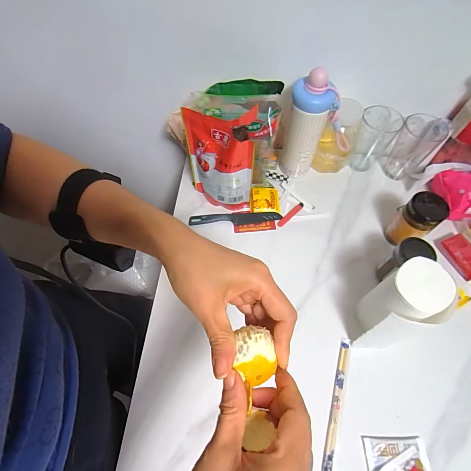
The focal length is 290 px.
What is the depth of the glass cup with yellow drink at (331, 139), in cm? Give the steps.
Endpoints: (351, 98), (326, 173)
Actual size ≈ 17.5 cm
Apparent size = √((351 − 326)² + (173 − 98)²) = 79 px
Distance from the camera = focal length × actual size ÷ apparent size = 290 × 17.5 ÷ 79 = 64.2 cm
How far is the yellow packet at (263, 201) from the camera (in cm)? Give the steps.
Endpoints: (250, 199), (279, 199)
Actual size ≈ 6.4 cm
Apparent size = 279 − 250 = 29 px
Distance from the camera = focal length × actual size ÷ apparent size = 290 × 6.4 ÷ 29 = 64.0 cm
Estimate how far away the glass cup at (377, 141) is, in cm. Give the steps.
Endpoints: (384, 105), (364, 171)
Actual size ≈ 15.9 cm
Apparent size = √((384 − 364)² + (171 − 105)²) = 69 px
Distance from the camera = focal length × actual size ÷ apparent size = 290 × 15.9 ÷ 69 = 66.8 cm
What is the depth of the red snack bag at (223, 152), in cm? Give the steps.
Endpoints: (247, 111), (247, 211)
Actual size ≈ 19.3 cm
Apparent size = 211 − 111 = 100 px
Distance from the camera = focal length × actual size ÷ apparent size = 290 × 19.3 ÷ 100 = 56.0 cm
